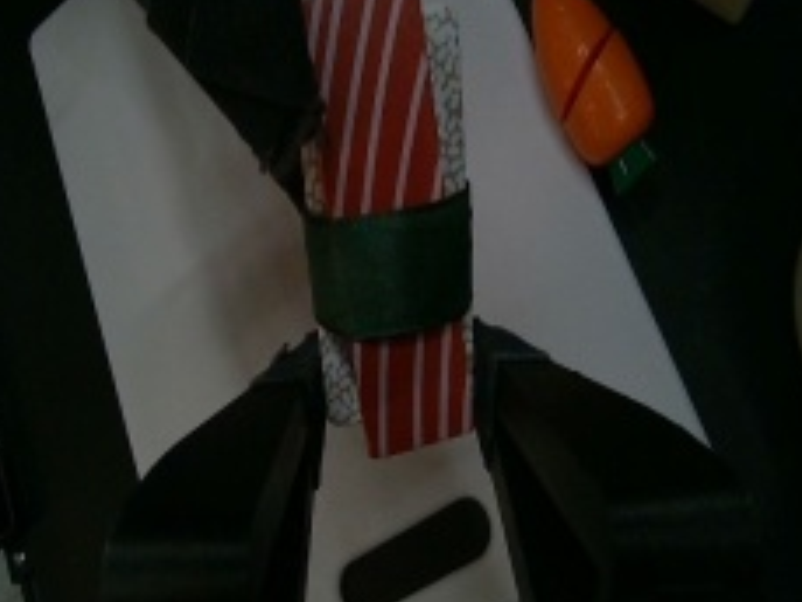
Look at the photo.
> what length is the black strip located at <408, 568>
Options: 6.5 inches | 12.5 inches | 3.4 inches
3.4 inches
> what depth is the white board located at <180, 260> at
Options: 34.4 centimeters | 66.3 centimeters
34.4 centimeters
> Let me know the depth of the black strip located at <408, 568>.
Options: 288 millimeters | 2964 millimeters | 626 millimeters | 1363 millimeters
288 millimeters
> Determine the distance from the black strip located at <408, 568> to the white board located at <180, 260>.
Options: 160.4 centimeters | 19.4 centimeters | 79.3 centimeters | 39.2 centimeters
19.4 centimeters
